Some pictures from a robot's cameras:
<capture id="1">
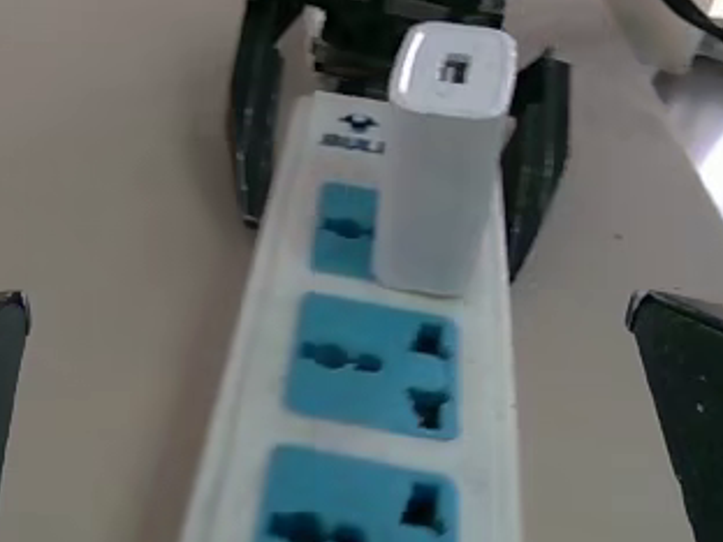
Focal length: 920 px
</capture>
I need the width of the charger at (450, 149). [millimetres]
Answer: 22 mm.
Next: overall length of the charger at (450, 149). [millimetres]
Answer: 55 mm.
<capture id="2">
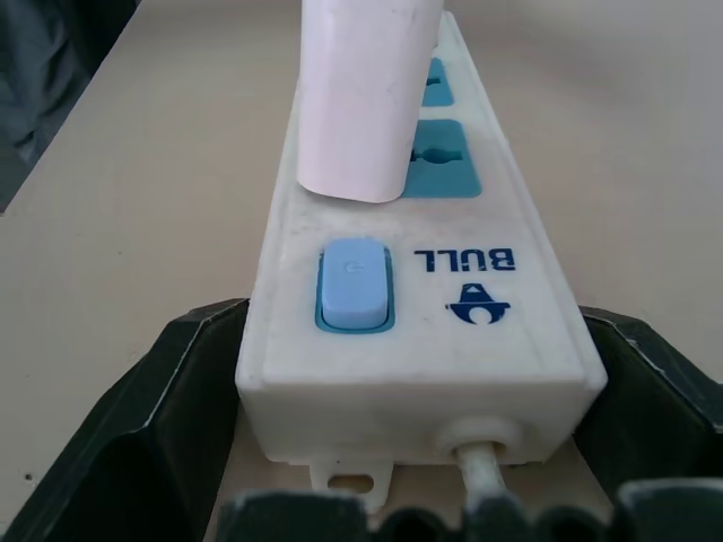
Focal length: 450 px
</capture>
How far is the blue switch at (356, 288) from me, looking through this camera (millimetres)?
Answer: 74 mm.
